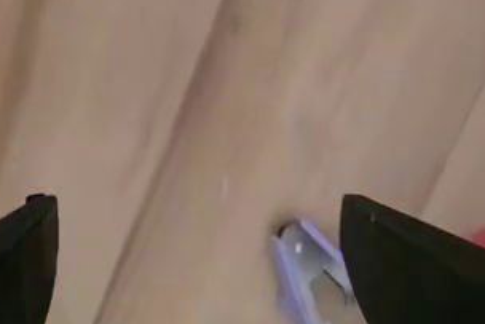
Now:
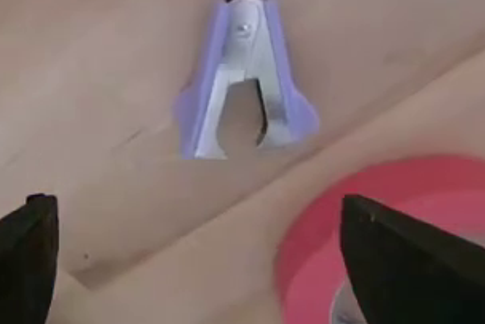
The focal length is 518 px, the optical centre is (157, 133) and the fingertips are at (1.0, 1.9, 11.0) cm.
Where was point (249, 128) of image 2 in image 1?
[336, 299]
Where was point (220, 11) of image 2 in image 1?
[279, 244]
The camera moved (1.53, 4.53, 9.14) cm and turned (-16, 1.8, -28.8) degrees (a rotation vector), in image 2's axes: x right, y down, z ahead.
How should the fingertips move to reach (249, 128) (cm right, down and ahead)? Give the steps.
In image 1: (336, 299)
Lens distortion: small
Corrected for the turn = (336, 299) rotated by (16, -1.8, 28.8) degrees = (247, 210)
Shift in y = 210 - 128 = 82 px
Pixels from centre = 210 - 133 = 77 px
Depth = (focal length × move down - pixels from centre × move ahead) / shift = (518 × 4.53 - 77 × 9.14) / 82 = (2346.54 - 703.78) / 82 = 1642.76 / 82 = 20.0 cm
Right of the camera = (x - centre x) × depth / focal length = (249 - 157) × 20.0 / 518 = 3.6 cm
Down from the camera = (y - centre y) × depth / focal length = (128 - 133) × 20.0 / 518 = -0.2 cm
Offset = (right, down, depth) - fingertips = (3.6, -0.2, 20.0) - (1.0, 1.9, 11.0) = (2.6, -2.1, 9.0) cm
If I closed now, would that point be between the fingertips? no
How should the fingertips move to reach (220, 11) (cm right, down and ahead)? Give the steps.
In image 1: (279, 244)
Lens distortion: small
Corrected for the turn = (279, 244) rotated by (16, -1.8, 28.8) degrees = (228, 142)
Shift in y = 142 - 11 = 131 px
Pixels from centre = 142 - 133 = 9 px
Depth = (focal length × move down - pixels from centre × move ahead) / shift = (518 × 4.53 - 9 × 9.14) / 131 = (2346.54 - 82.26) / 131 = 2264.28 / 131 = 17.3 cm
Right of the camera = (x - centre x) × depth / focal length = (220 - 157) × 17.3 / 518 = 2.1 cm
Down from the camera = (y - centre y) × depth / focal length = (11 - 133) × 17.3 / 518 = -4.1 cm
Offset = (right, down, depth) - fingertips = (2.1, -4.1, 17.3) - (1.0, 1.9, 11.0) = (1.1, -6.0, 6.3) cm
If I closed now, would that point be between the fingertips? no
